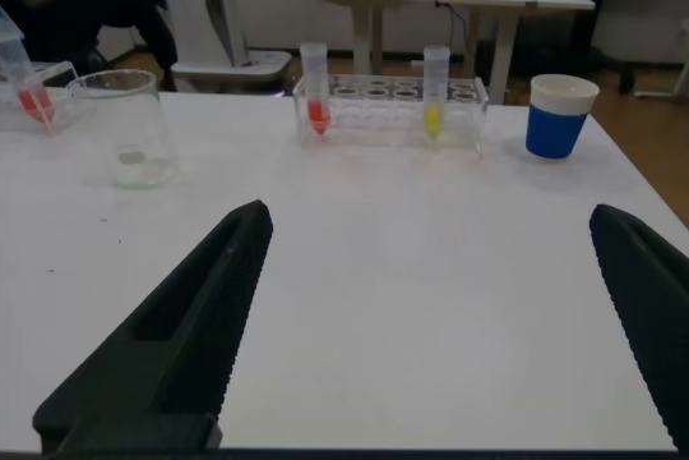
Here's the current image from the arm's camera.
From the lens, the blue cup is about 468 mm away.
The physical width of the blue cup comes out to 64 mm.
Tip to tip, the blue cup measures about 104 mm.
